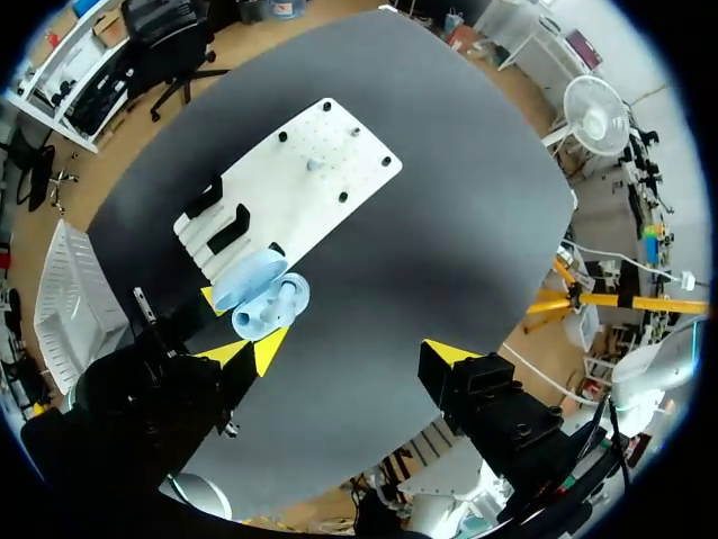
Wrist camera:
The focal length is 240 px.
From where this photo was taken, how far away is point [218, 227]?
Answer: Its depth is about 10.4 inches.
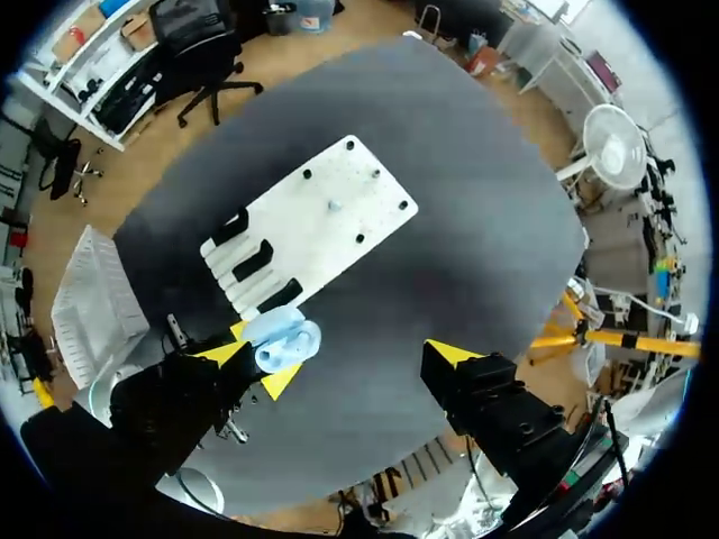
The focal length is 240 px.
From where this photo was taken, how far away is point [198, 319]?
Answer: Its depth is about 12.3 inches.
